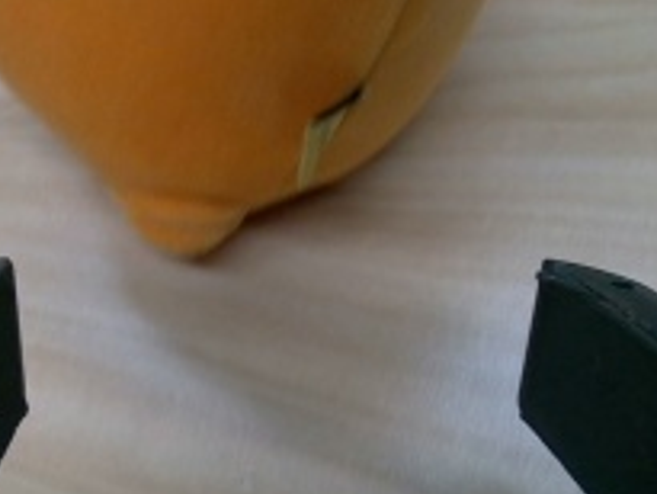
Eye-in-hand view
For this image, determine the depth of the toy @ (213, 40). (Unit: cm) Tell me briefly.
Answer:
Around 10.6 cm.
Which one is farther, camera-wise: point (187, 168) or point (97, 210)? Tell me briefly.
Answer:
Point (97, 210) is more distant.
What's the range from the camera to point (341, 14) in cm? Tell me briefly.
Answer:
10.7 cm from the camera.
From point (341, 14), how far is the toy @ (213, 40) in cm? Tell me briefly.
Answer:
Close to 2.0 cm.
Could you estimate how far point (293, 91) is from the camera in cm? Tell me briefly.
Answer:
I'd estimate 11.6 cm.
Find which of point (286, 200) and point (373, 338) lies farther from the camera. Tell me briefly.
Answer:
Point (286, 200) is deeper.
